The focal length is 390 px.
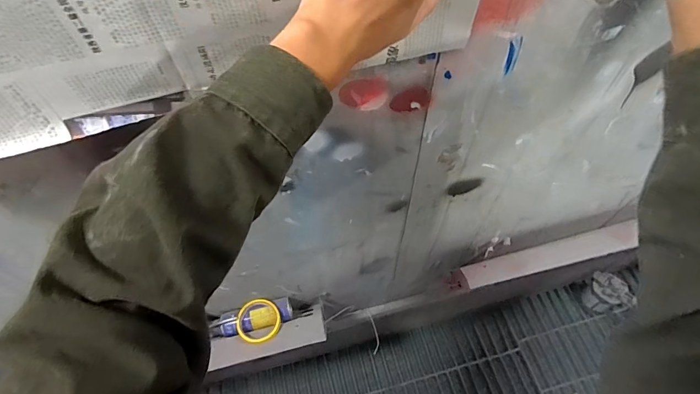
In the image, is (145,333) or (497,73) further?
(497,73)

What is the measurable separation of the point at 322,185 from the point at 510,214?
47.4cm

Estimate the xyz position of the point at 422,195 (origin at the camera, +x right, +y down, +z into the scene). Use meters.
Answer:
(0.121, -0.003, 0.649)

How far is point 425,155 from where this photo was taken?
551 mm

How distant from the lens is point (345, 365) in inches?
58.32

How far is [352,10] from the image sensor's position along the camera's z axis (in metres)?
0.276

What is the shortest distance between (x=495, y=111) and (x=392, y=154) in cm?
14.3

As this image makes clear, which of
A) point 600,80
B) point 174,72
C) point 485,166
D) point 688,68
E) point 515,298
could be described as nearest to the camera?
point 688,68

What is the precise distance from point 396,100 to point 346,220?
263 mm

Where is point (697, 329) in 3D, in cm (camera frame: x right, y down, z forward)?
(20.0, 7.6, 22.5)

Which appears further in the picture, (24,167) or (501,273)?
(501,273)

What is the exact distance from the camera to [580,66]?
476 millimetres

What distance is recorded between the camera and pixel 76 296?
0.685 feet

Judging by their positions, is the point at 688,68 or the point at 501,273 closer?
the point at 688,68

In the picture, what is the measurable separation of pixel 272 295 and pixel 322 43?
666 mm

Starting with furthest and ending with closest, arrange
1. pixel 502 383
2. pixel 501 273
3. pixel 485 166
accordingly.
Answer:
pixel 502 383 > pixel 501 273 > pixel 485 166

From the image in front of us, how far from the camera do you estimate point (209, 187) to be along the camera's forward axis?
9.77 inches

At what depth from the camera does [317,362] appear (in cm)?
147.7

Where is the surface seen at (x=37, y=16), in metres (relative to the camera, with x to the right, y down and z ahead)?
(-0.221, -0.127, 0.275)

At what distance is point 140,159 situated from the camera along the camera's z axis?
0.220 metres

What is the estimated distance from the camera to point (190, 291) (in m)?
0.232

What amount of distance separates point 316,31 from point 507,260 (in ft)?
2.569

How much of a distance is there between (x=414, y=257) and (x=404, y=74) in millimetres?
550
